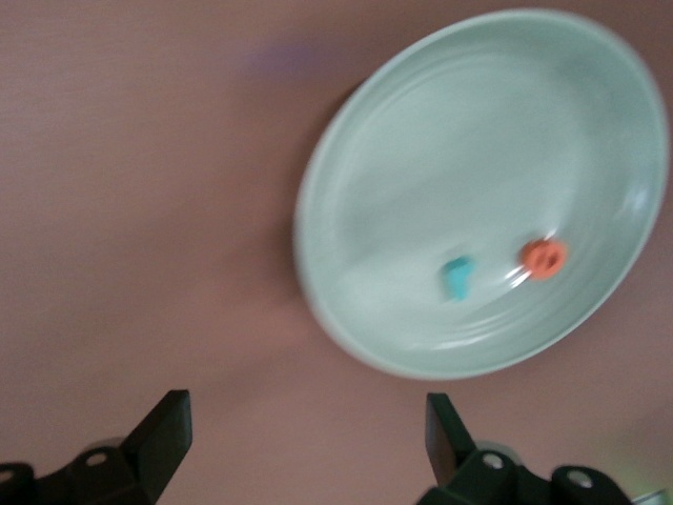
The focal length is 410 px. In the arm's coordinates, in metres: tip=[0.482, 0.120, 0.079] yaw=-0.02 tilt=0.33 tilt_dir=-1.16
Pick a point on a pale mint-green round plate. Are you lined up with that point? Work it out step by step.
Pale mint-green round plate: pixel (512, 130)
Where the gripper would land: (298, 299)
Gap right in the image ≈ 0.116 m
Gap up in the image ≈ 0.093 m
Image right, in the arm's axes = (cos(yaw), sin(yaw)) = (cos(-0.02), sin(-0.02)) = (1.000, -0.020)
Image up, in the arm's axes = (-sin(yaw), cos(yaw)) = (0.020, 1.000)
Move = gap right × image right + gap up × image up = 0.116 × (1.000, -0.020) + 0.093 × (0.020, 1.000) = (0.118, 0.091) m
Goal = tip + move = (0.482, 0.120) + (0.118, 0.091) = (0.600, 0.211) m
Distance to move = √(0.118² + 0.091²) = 0.149 m
Lined up (within 0.02 m)? 0.149 ≥ 0.02, so no
